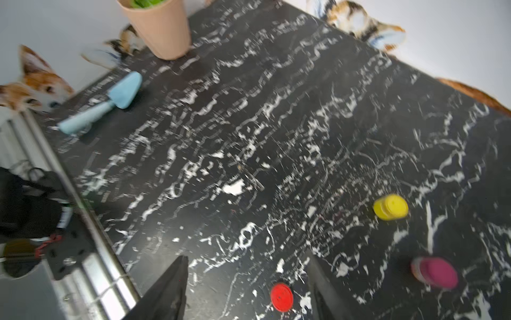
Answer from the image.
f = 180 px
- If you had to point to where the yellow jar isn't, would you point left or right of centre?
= left
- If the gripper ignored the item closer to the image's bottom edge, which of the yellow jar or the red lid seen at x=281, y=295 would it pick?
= the yellow jar
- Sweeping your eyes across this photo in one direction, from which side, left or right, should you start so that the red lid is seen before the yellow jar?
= left
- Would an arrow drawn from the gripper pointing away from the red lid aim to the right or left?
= left
